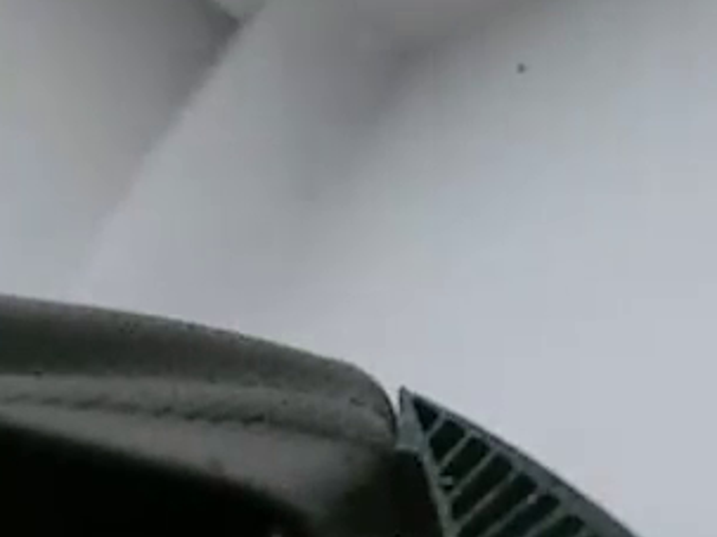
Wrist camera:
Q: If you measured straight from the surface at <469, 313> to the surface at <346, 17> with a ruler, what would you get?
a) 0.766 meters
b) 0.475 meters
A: b) 0.475 meters
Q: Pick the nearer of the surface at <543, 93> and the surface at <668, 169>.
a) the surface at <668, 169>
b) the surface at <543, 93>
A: a) the surface at <668, 169>
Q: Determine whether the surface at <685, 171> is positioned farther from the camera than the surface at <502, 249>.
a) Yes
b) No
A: b) No
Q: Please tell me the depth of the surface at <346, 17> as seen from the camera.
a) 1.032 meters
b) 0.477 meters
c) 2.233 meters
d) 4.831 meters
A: a) 1.032 meters
